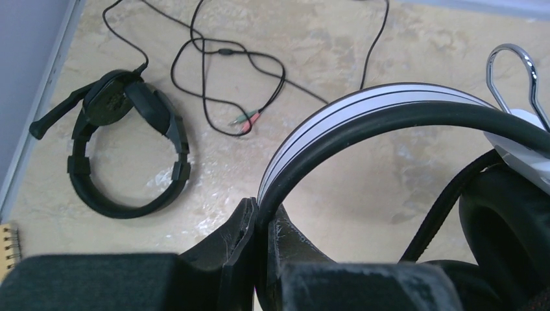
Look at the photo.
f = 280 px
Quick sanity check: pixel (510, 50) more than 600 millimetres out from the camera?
No
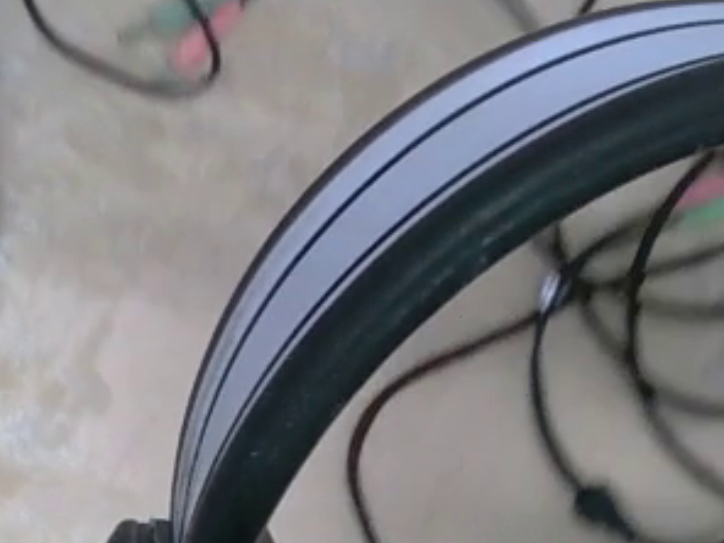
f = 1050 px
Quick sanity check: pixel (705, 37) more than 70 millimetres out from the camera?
Yes
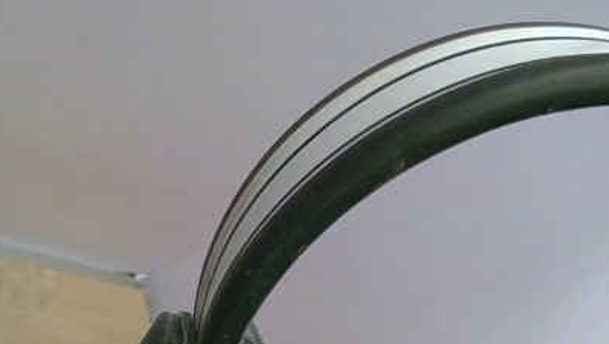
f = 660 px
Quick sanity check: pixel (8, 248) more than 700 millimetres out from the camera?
Yes
